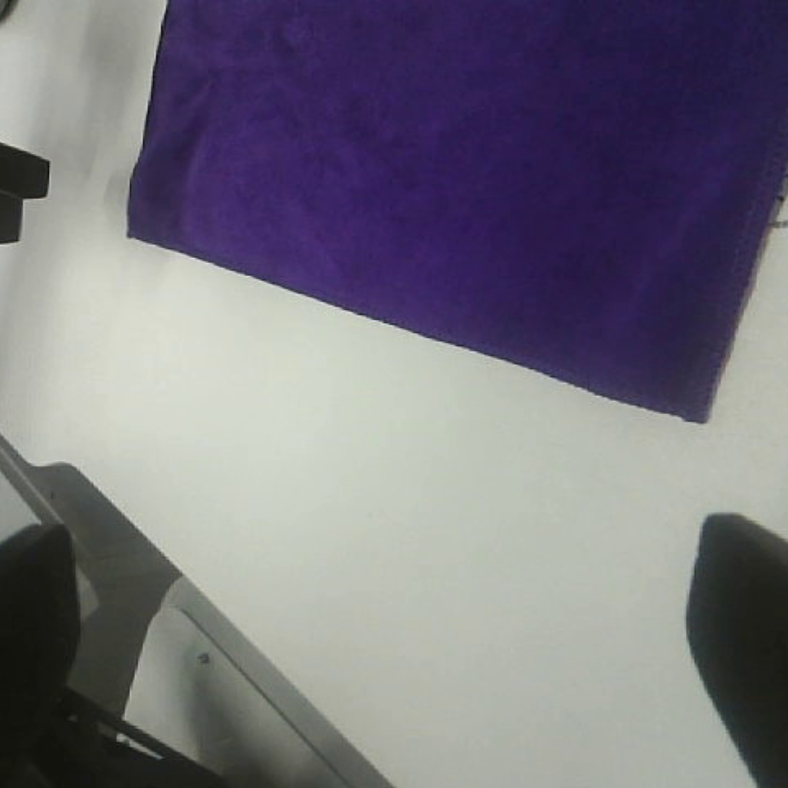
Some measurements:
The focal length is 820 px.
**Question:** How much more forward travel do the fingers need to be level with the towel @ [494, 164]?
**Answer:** 17.2 centimeters

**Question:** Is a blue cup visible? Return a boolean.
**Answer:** false

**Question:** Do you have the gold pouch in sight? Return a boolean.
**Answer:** false

